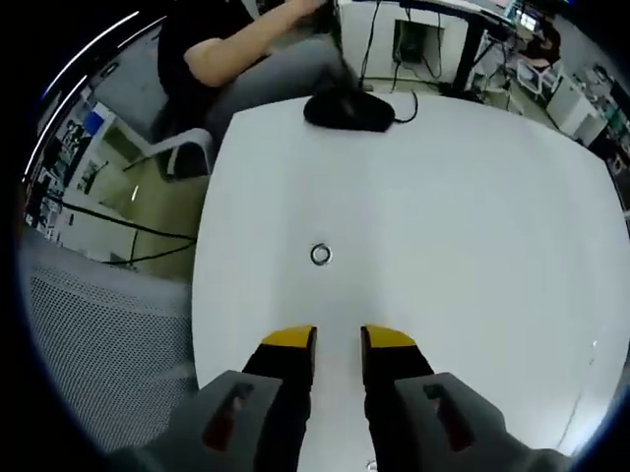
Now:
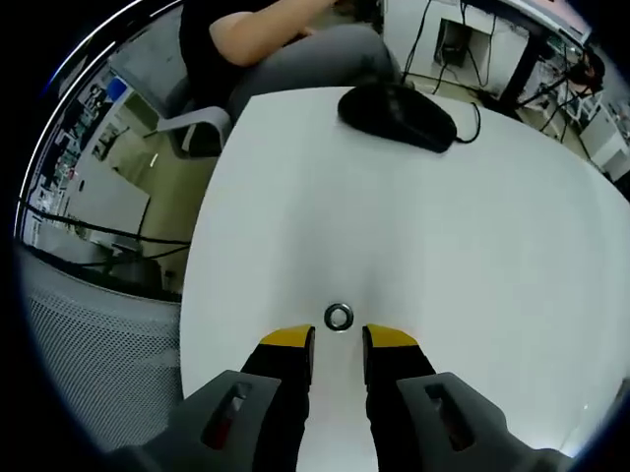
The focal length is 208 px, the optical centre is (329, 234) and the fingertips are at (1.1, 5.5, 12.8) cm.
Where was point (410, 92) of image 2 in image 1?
[358, 92]
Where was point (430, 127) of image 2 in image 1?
[373, 115]
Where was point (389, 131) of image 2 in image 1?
[346, 123]
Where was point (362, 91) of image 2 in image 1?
[322, 97]
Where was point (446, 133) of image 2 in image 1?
[386, 116]
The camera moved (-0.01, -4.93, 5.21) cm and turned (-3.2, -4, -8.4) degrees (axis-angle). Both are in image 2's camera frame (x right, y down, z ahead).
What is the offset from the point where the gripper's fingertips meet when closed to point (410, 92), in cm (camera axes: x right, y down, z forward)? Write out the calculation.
Same point in image 1: (358, 92)
Lens distortion: too large to triangulate
Estimated depth ≈ 14.3 cm
Right of the camera ≈ 7.2 cm
Down from the camera ≈ -12.6 cm
Offset = (right, down, depth) - fingertips = (7.2, -12.6, 14.3) - (1.1, 5.5, 12.8) = (6.1, -18.1, 1.5) cm
Between the fingers? no
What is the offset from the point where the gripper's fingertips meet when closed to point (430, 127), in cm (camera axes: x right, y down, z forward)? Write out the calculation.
Same point in image 1: (373, 115)
Lens distortion: too large to triangulate
Estimated depth ≈ 14.7 cm
Right of the camera ≈ 8.7 cm
Down from the camera ≈ -9.3 cm
Offset = (right, down, depth) - fingertips = (8.7, -9.3, 14.7) - (1.1, 5.5, 12.8) = (7.6, -14.8, 1.9) cm
Between the fingers? no
